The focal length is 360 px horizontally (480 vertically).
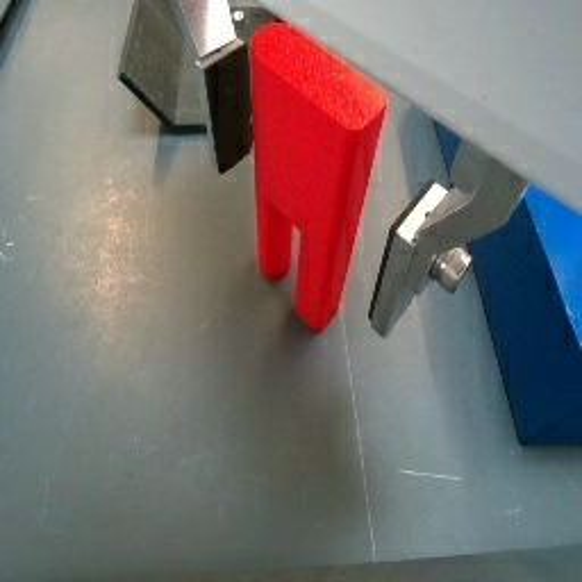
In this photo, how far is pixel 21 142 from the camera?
24.3 centimetres

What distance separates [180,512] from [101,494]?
36mm

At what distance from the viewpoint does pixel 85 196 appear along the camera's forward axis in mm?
224

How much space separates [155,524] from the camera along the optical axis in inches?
5.94

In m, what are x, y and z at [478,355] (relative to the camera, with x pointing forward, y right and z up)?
(0.189, 0.104, -0.026)

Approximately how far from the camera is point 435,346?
0.190 m

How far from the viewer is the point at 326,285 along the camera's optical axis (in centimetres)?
16.4

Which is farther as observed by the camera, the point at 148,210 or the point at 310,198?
the point at 148,210

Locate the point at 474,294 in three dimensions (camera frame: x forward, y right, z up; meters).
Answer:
(0.205, 0.110, -0.002)

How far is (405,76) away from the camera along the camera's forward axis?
6.7 cm

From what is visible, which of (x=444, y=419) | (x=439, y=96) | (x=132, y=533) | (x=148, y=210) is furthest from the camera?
(x=148, y=210)

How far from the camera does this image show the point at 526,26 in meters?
0.053

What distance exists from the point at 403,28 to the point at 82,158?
0.238 meters

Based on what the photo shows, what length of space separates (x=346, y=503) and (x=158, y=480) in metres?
0.085

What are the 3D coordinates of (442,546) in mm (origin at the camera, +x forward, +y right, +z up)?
(151, 68, -83)

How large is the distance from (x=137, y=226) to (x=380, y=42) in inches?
7.23

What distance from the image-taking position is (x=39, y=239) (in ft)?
0.688

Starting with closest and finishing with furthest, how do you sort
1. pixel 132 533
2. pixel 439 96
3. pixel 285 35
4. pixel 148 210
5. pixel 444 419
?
pixel 439 96 → pixel 285 35 → pixel 132 533 → pixel 444 419 → pixel 148 210

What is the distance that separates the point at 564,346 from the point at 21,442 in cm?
24.1

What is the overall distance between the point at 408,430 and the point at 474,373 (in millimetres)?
45

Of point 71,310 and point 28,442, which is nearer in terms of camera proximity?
point 28,442

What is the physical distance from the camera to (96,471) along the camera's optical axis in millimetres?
159
